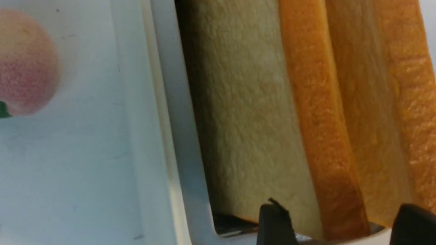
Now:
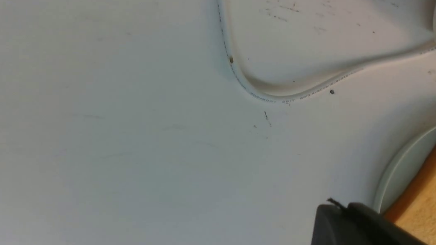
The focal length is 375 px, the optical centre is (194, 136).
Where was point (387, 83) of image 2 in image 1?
out of view
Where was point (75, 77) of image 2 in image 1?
out of view
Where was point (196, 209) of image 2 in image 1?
out of view
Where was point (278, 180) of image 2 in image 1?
out of view
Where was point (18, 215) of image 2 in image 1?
out of view
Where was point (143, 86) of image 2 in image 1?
out of view
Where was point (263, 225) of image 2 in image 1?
out of view
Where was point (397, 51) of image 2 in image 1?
out of view
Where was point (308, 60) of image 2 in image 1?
out of view
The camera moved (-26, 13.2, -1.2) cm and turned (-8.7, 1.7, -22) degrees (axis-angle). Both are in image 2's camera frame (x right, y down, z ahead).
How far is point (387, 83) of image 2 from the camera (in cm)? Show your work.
Same point in image 1: out of view, so can't triangulate
Depth ≈ 33.1 cm
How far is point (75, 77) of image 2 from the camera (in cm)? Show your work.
Same point in image 1: out of view, so can't triangulate
Depth ≈ 28.5 cm
